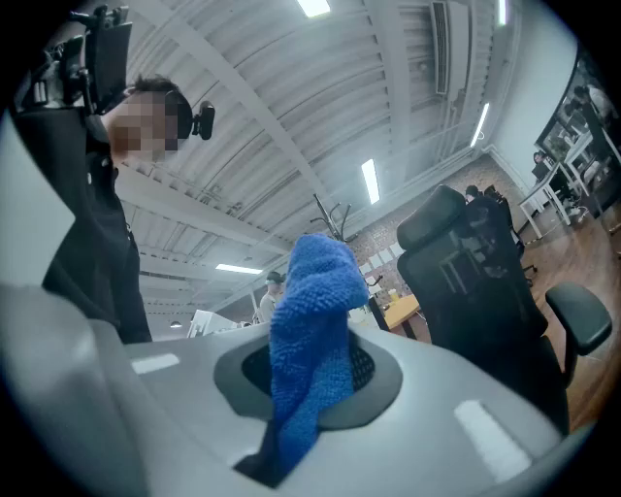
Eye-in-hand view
[request] From where the camera is, is the blue cloth at pixel (311, 319) the more distant one compared to the spot at (367, 255)?
[reply] no
[request] Camera-to-spot at (272, 196) range?
[reply] 234 cm
[request] For the spot at (308, 176) and the spot at (279, 224), which is farther from the camera?
[reply] the spot at (279, 224)
[request] How far do you reckon the spot at (367, 255) is from the blue cloth at pixel (311, 319)?
[reply] 362 cm
